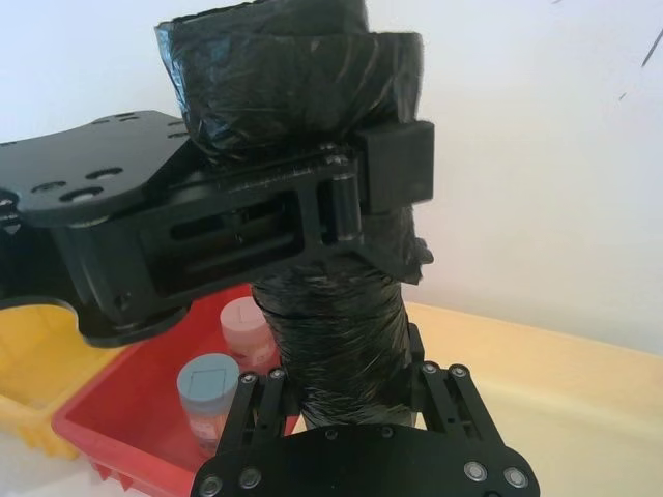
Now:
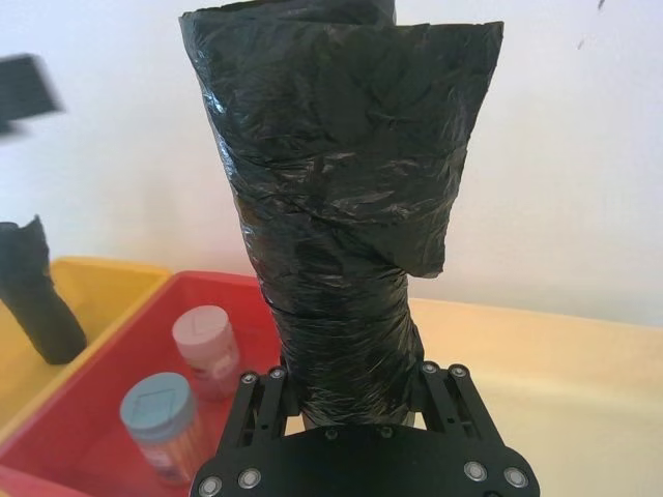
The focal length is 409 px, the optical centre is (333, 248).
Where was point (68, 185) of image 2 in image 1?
hidden
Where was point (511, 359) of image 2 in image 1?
[528, 374]
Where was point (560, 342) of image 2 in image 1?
[577, 361]
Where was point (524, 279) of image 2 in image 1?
[546, 300]
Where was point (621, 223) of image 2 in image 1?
[643, 257]
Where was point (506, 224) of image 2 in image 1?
[535, 248]
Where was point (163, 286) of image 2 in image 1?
hidden
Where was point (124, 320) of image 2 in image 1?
hidden
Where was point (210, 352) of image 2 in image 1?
[254, 339]
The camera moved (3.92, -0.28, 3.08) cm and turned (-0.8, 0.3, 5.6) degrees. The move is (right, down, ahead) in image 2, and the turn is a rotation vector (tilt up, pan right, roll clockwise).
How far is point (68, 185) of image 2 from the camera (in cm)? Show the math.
Match in image 1: hidden, so can't triangulate
Depth by eye ≈ 53.2 cm
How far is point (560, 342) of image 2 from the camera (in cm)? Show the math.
Match in image 1: (577, 361)
Lens distortion: small
Without the rotation = (577, 361) rotated by (0.8, -0.3, -5.6) degrees = (583, 330)
Shift in x = 583 − 560 = 23 px
Pixels from centre = 583 − 333 = 250 px
Depth = (focal length × move right − pixels from centre × move ahead) ÷ shift = (409 × 3.92 − 250 × 3.08) ÷ 23 = (1603.28 − 770) ÷ 23 = 833.28 ÷ 23 = 36.2 cm
